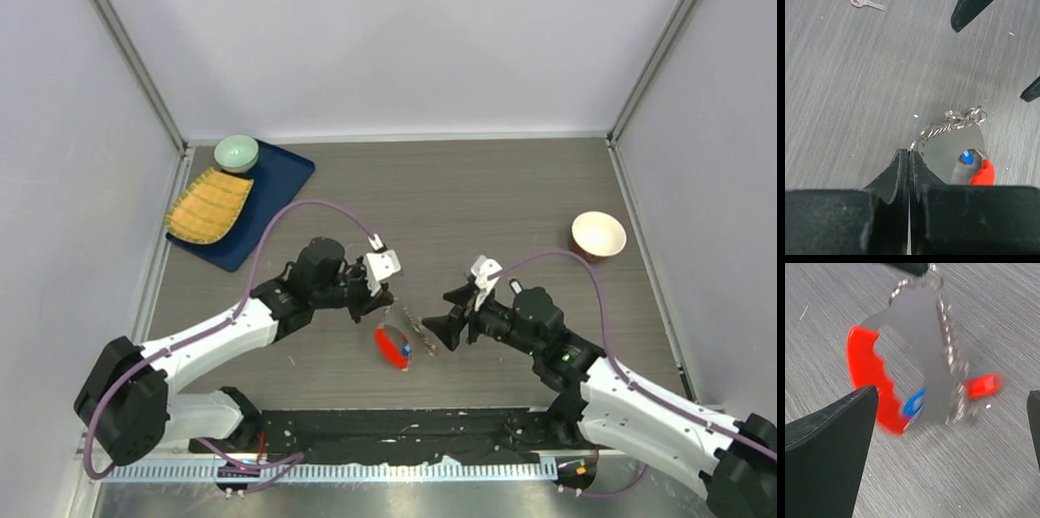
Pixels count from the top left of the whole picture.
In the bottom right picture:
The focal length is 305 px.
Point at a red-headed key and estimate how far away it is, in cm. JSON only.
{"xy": [982, 386], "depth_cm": 30.5}
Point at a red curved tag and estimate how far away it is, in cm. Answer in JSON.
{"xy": [862, 369], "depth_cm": 22.5}
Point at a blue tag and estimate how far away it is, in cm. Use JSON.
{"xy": [914, 404], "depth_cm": 27.0}
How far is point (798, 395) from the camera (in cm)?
35.1
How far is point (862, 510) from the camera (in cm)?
28.3
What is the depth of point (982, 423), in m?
0.300
